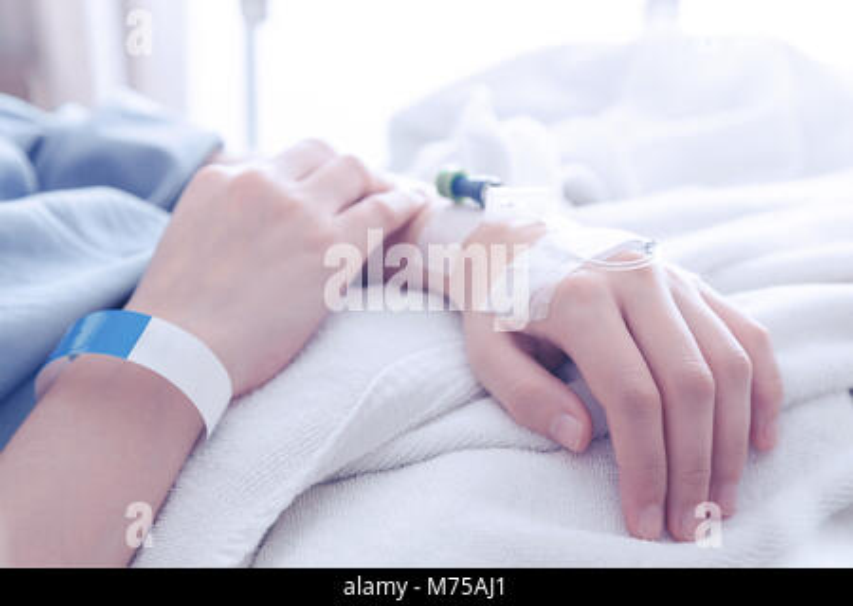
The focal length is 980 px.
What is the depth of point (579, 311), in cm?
36.7
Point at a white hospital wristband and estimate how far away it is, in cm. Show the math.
Pixel: (148, 355)
Opposite edges: (65, 334), (230, 381)
Size in the image = √((230 - 65)² + (381 - 334)²) = 172 px
True size ≈ 6.3 cm
Depth = focal length × true size / size in the image = 980 × 6.3 / 172 = 35.9 cm
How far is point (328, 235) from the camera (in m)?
0.435
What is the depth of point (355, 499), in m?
0.350
